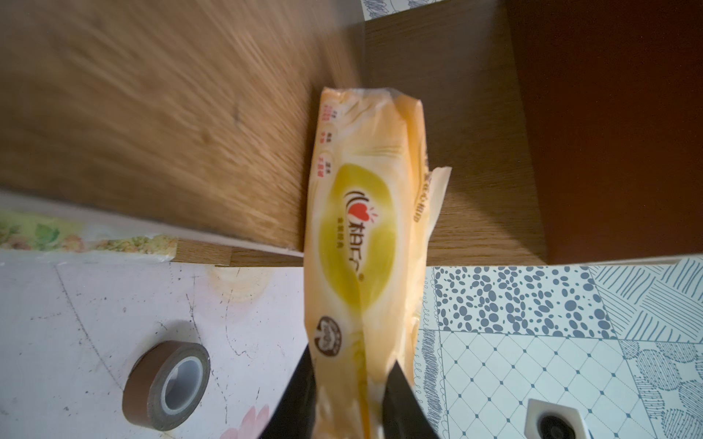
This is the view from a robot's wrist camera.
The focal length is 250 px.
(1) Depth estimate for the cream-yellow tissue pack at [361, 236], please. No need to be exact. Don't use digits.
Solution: eight centimetres
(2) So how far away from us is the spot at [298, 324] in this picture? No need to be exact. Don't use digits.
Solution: forty-five centimetres
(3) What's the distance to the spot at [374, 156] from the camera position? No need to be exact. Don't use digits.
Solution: eight centimetres
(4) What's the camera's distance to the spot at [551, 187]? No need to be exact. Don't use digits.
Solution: eighteen centimetres
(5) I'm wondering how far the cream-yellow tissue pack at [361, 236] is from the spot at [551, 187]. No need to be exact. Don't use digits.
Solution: eighteen centimetres
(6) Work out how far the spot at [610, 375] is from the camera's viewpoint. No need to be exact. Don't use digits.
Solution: forty-seven centimetres
